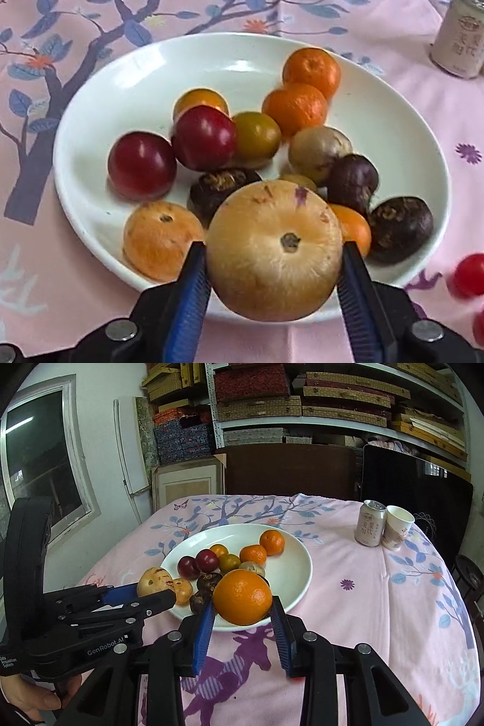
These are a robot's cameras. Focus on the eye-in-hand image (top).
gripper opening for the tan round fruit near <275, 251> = 0.038 metres.
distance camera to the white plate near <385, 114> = 0.315 metres.
